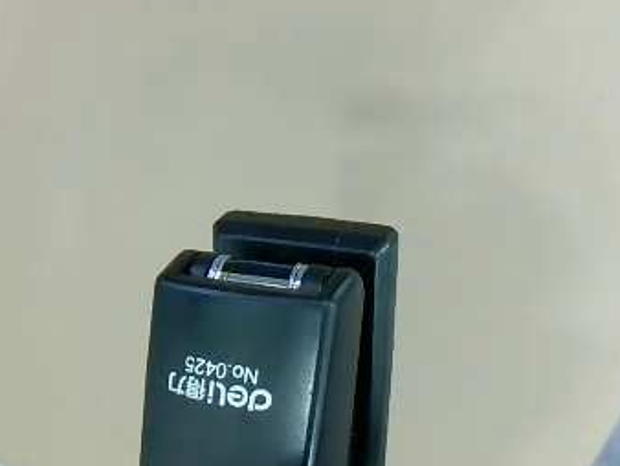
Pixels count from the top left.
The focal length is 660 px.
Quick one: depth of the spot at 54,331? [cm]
approx. 37.6 cm
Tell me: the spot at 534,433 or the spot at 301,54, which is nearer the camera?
the spot at 301,54
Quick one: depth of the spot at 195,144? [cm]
approx. 36.5 cm
